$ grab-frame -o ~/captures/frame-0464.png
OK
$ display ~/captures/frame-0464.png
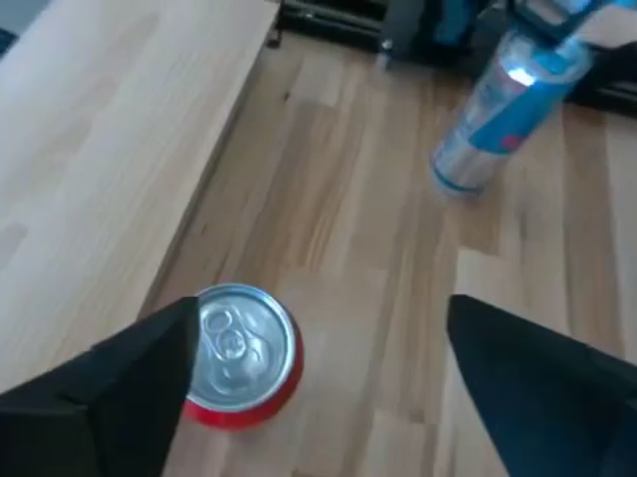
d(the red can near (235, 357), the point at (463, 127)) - 9.9 inches
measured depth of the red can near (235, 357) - 7.0 inches
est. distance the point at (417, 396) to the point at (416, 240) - 4.9 inches
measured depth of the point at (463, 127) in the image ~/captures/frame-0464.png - 13.1 inches
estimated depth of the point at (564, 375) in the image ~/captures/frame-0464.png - 2.8 inches
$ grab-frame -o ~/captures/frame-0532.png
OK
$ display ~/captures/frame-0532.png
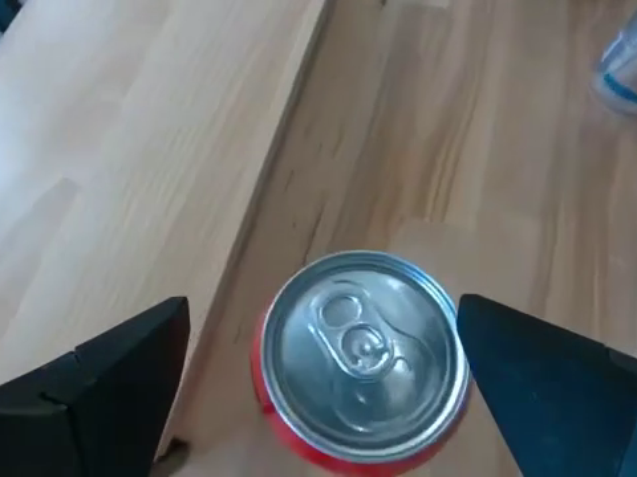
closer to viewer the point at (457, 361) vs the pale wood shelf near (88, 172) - the point at (457, 361)
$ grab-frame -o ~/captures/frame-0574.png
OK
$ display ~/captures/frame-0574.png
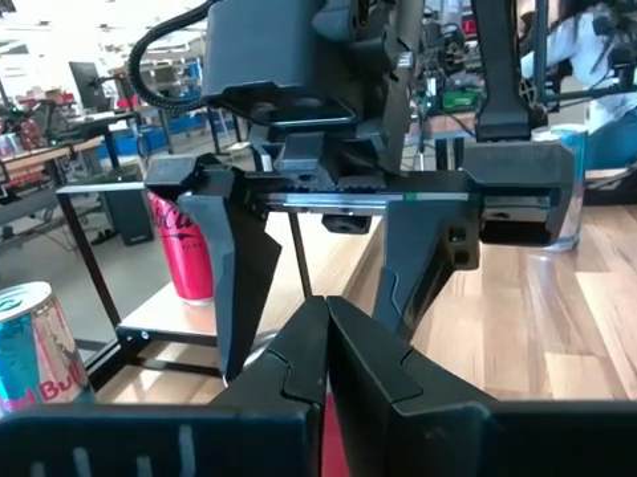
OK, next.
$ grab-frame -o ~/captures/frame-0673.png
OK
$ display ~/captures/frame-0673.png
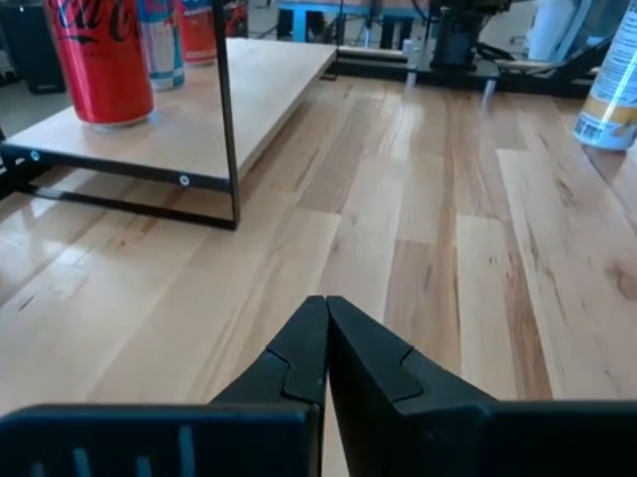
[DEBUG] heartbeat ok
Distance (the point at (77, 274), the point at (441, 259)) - 9.7 inches
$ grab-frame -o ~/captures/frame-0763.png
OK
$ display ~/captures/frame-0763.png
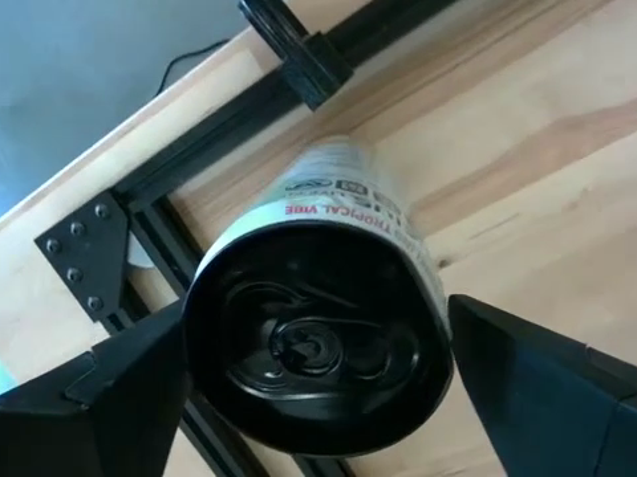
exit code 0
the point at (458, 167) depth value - 8.8 inches
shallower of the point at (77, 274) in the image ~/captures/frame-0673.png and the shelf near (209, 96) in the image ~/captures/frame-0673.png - the point at (77, 274) in the image ~/captures/frame-0673.png
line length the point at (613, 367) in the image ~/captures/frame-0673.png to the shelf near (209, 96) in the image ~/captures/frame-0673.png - 15.5 inches
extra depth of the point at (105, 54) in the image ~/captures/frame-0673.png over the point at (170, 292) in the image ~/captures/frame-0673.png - 1.9 inches
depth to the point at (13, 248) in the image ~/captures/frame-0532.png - 8.3 inches
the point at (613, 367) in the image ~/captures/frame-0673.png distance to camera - 9.4 inches
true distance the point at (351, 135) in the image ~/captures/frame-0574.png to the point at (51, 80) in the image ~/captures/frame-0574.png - 191.3 inches
